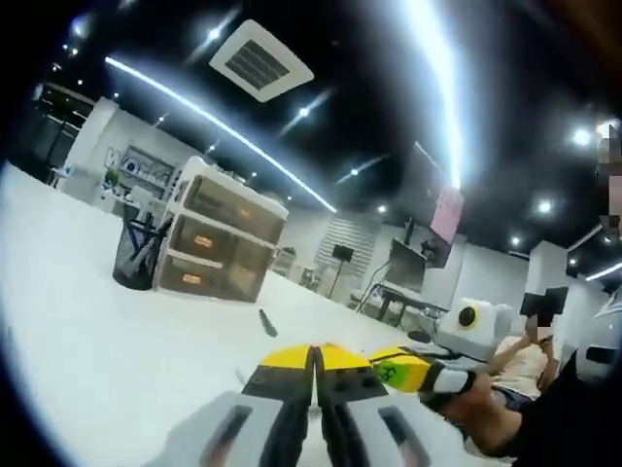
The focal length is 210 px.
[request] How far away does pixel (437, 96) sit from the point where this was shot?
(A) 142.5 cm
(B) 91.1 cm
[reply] (A) 142.5 cm
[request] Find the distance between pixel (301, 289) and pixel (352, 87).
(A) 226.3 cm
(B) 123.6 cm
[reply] (A) 226.3 cm
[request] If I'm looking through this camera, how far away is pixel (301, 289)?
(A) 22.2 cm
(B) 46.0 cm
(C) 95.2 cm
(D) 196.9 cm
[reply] (C) 95.2 cm
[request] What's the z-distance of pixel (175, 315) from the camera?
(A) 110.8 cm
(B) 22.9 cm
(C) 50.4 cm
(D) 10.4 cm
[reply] (B) 22.9 cm
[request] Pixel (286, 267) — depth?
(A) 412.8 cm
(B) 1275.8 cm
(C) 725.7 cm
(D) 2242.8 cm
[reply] (A) 412.8 cm
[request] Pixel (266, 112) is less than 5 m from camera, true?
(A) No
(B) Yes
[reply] (B) Yes
